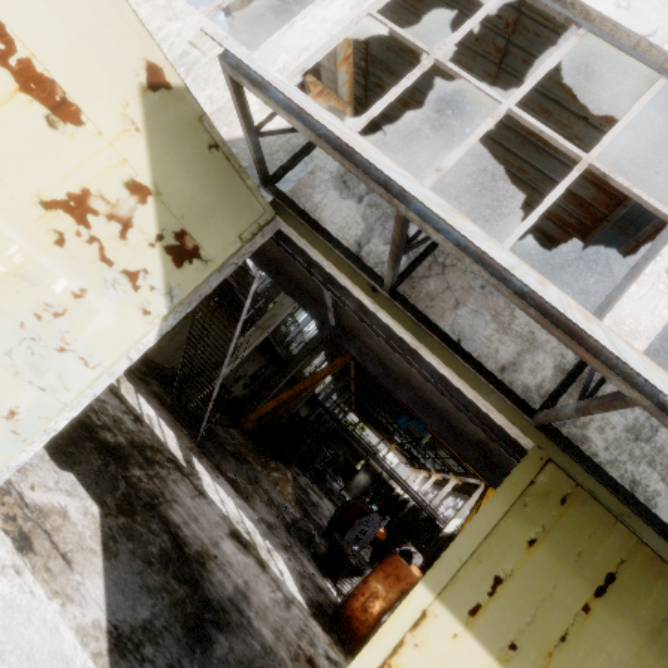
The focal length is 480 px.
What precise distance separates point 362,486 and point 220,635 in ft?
52.8

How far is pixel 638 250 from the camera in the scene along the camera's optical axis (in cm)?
955

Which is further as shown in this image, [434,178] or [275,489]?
[275,489]

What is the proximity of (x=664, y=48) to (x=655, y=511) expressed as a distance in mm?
4161

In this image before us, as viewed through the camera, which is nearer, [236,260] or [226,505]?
[236,260]

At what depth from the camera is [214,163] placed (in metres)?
3.64

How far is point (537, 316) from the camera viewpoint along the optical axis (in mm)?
2357

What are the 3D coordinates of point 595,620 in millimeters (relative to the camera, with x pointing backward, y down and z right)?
(-3322, 1877, 1720)

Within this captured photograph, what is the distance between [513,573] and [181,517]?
6768mm

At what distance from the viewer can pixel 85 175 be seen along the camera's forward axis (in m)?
3.18

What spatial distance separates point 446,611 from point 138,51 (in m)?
4.29

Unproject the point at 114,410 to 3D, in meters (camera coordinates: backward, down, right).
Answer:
(-10.23, 1.59, -4.71)

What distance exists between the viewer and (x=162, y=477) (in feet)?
31.0

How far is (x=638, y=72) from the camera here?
6850 mm

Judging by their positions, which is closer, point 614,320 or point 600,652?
point 600,652

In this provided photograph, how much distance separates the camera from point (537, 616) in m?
3.34

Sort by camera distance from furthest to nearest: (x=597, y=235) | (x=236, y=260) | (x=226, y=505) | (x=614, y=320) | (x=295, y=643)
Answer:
(x=226, y=505), (x=597, y=235), (x=295, y=643), (x=236, y=260), (x=614, y=320)

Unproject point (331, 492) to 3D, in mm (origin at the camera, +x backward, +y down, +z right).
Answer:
(-34502, 11026, -267)

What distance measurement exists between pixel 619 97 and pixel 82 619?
9767mm

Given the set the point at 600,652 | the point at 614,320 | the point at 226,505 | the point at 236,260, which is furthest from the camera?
the point at 226,505

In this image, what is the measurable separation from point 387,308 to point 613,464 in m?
1.98

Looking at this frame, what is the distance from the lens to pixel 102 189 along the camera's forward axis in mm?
3275

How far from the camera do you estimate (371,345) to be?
6.02m
